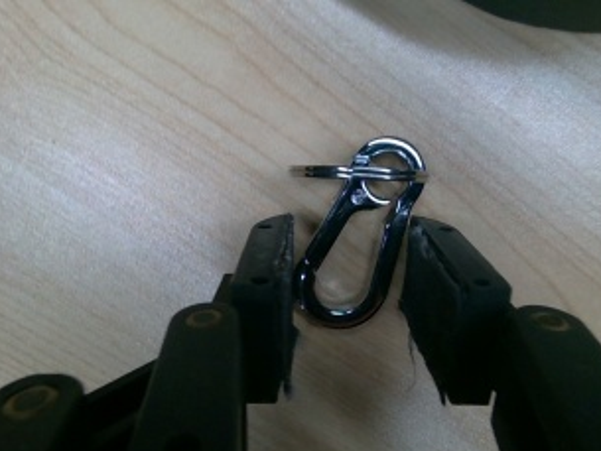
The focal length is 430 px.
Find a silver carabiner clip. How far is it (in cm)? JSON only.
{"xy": [357, 199], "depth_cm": 10.5}
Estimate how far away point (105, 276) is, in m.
0.110
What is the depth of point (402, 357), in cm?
11.5
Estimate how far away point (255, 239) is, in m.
0.084
